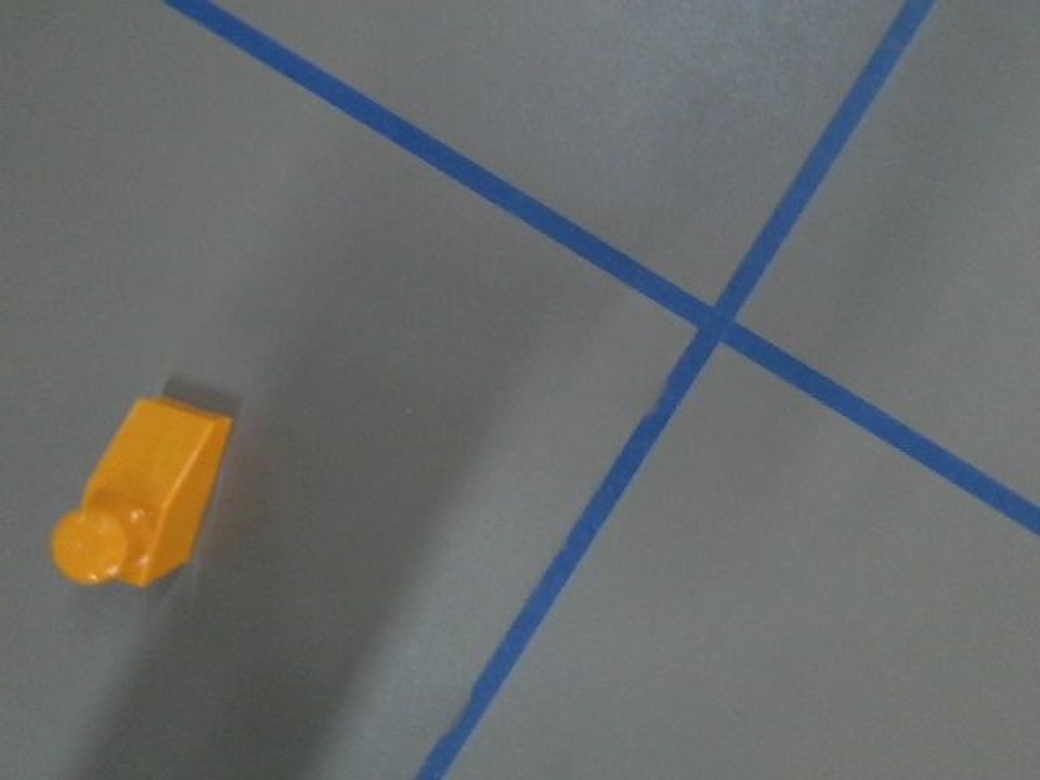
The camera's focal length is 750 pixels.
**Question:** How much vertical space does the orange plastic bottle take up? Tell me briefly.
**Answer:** It's 56mm tall.

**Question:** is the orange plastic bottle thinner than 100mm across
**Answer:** yes

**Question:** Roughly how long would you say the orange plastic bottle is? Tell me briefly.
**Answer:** I'd say 71mm.

